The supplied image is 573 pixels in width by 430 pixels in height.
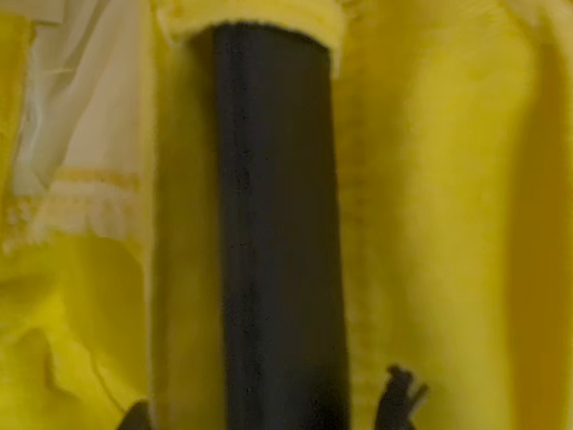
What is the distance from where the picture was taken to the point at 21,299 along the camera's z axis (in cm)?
14.3

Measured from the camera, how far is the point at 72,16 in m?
0.136

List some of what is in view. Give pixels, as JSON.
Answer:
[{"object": "belt", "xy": [271, 159]}, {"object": "yellow trousers", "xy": [504, 159]}]

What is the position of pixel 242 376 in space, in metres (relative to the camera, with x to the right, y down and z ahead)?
(-0.006, 0.021, 0.081)

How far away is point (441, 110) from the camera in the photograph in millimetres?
105

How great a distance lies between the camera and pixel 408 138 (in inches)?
4.03

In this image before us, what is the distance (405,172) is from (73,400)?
0.108m

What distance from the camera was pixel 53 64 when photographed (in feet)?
0.445

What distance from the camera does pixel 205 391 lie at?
8.5cm

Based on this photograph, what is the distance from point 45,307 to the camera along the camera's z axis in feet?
0.482

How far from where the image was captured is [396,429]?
9.0 centimetres

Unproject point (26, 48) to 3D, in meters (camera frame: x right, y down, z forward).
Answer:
(-0.067, -0.040, 0.133)
